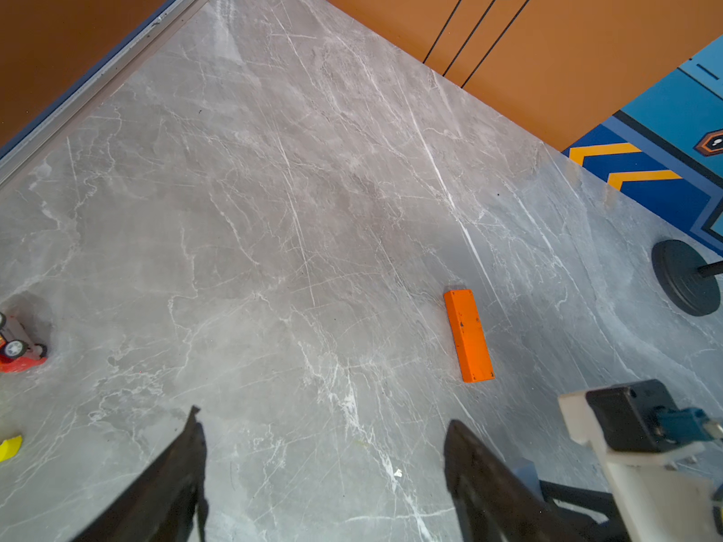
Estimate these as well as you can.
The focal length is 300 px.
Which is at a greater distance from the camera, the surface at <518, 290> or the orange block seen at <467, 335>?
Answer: The surface at <518, 290> lies farther out.
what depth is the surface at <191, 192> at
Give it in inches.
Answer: It's 11.1in away.
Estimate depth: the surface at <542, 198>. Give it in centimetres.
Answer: The camera is 48.1cm from the surface at <542, 198>.
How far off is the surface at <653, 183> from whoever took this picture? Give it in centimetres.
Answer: Maybe 55.6cm.
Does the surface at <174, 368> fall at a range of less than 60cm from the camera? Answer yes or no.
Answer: yes
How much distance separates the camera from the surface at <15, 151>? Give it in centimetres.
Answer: 23.0cm or so.
